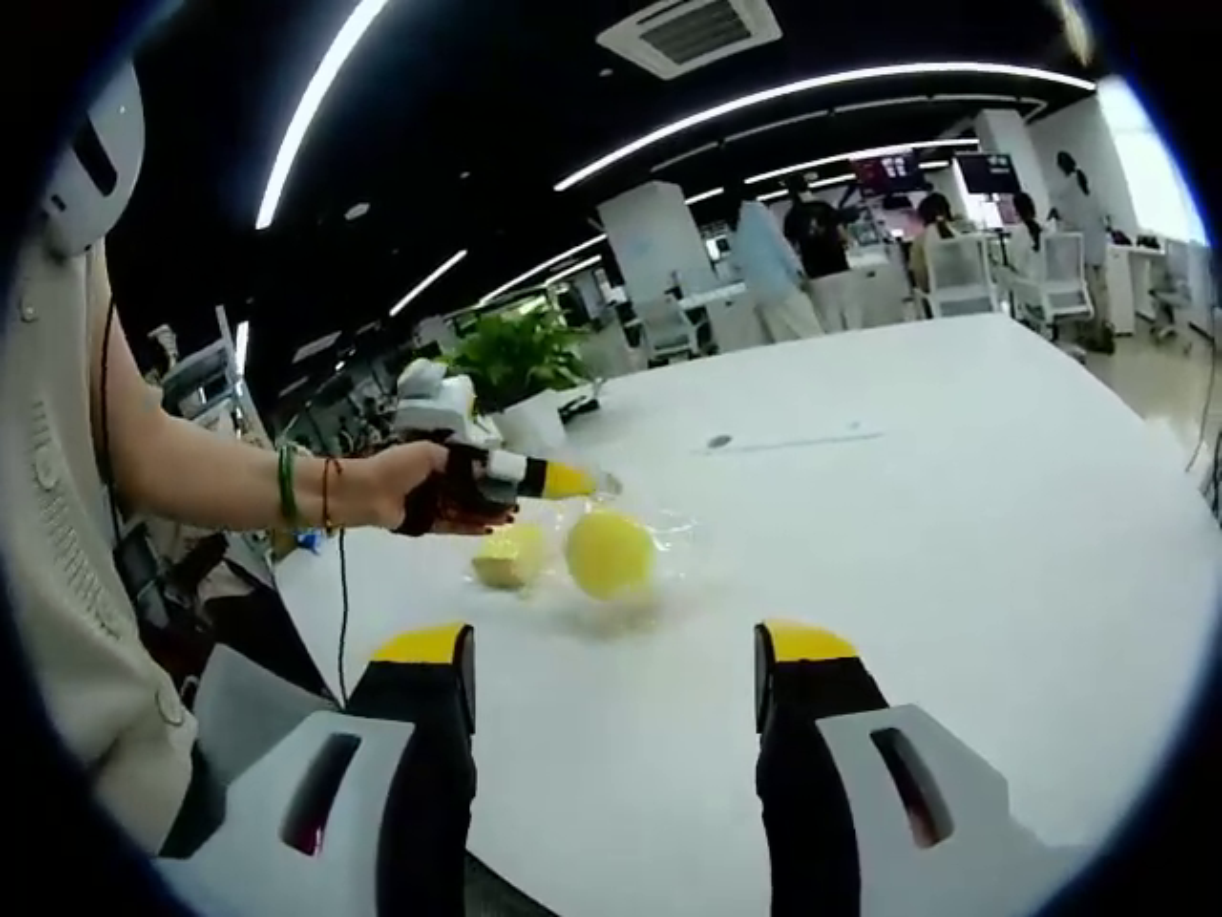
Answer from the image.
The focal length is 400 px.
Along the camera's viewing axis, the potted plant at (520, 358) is 805 millimeters out.
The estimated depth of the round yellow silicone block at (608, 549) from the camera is 339 millimeters.
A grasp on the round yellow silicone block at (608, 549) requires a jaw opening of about 77 millimeters.
